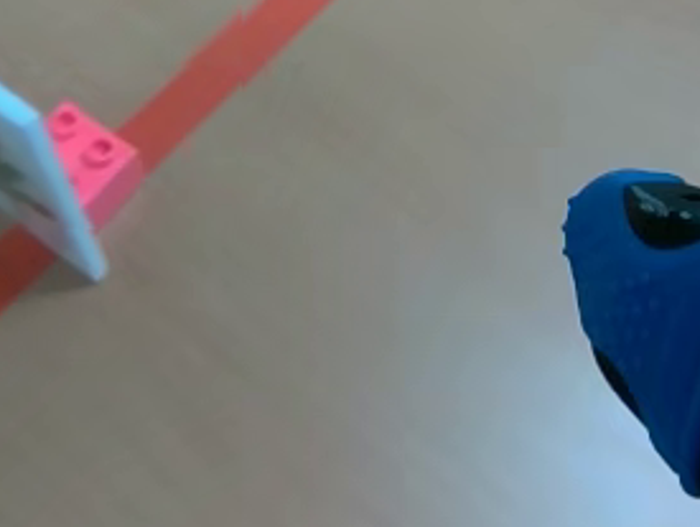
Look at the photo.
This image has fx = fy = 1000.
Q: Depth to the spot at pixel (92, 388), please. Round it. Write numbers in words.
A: Thirty centimetres.
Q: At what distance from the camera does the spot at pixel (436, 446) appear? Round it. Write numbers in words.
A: Thirty centimetres.
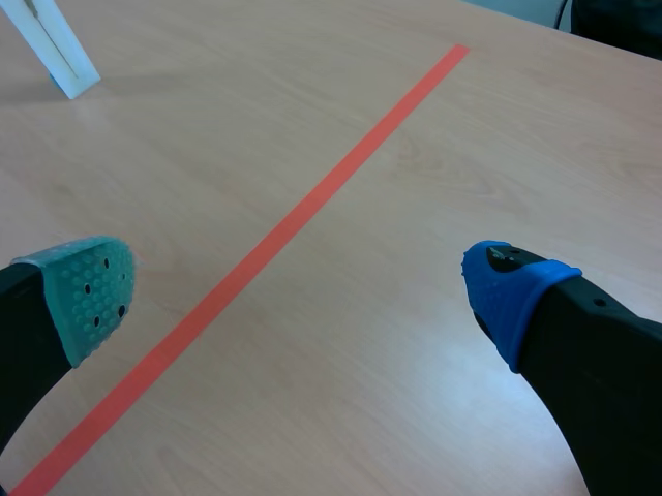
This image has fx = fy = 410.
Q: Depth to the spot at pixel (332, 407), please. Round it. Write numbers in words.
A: Twenty-nine centimetres.
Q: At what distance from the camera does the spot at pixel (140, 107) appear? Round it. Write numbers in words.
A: Forty-six centimetres.
